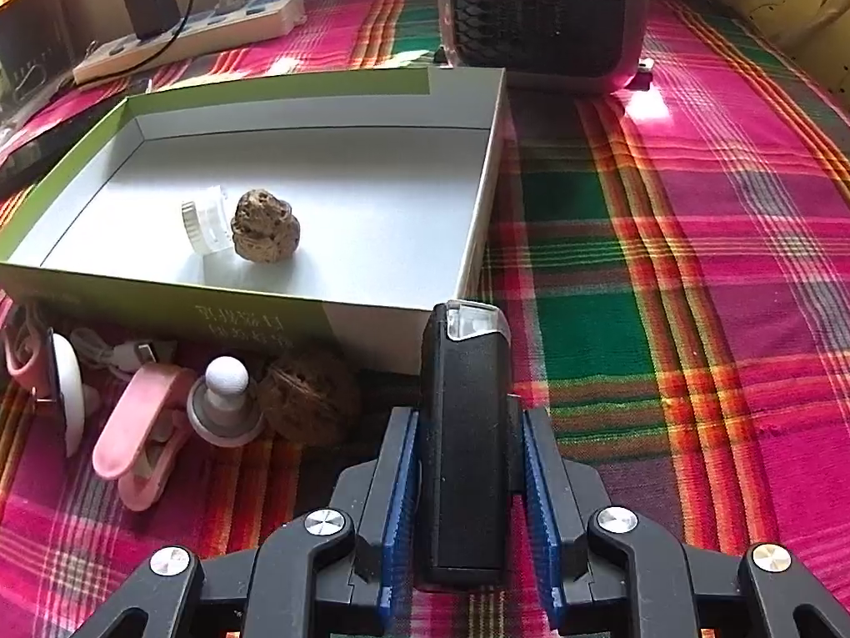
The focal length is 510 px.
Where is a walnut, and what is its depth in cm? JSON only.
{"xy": [265, 228], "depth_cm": 18.1}
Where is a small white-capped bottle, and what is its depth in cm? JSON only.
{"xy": [207, 221], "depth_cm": 18.8}
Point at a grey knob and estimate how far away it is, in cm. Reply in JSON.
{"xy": [226, 403], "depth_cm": 13.7}
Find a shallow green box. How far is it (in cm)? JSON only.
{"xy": [134, 303], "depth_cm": 16.0}
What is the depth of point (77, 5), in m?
0.470
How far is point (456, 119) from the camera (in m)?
0.249
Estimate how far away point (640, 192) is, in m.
0.219
